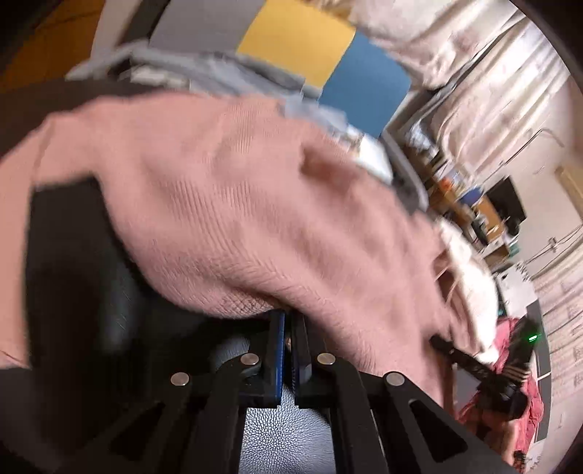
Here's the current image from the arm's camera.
what depth is pixel (356, 82) at
I need it in meters.
Answer: Roughly 0.706 meters from the viewpoint.
How much distance separates the camera from pixel (126, 290), in meters?
Answer: Close to 0.123 meters.
what's the real distance pixel (150, 379) to pixel (151, 369)
I need it in meters.
Answer: My estimate is 0.007 meters.
How far apart are pixel (356, 82) and pixel (402, 117) in real space, point to point, in meters?
Answer: Straight line: 0.541 meters.
Checking: how far is pixel (126, 290) from pixel (198, 259), in meters?
Answer: My estimate is 0.061 meters.
which one is more distant pixel (402, 117) or pixel (151, 369)
Answer: It would be pixel (402, 117).
Pixel (353, 97) or pixel (198, 259), farther from camera?
Answer: Farther: pixel (353, 97)
Can you tell how far pixel (150, 379) is from the camera, in meters?
Answer: Pixel (150, 379) sits about 0.104 meters away.
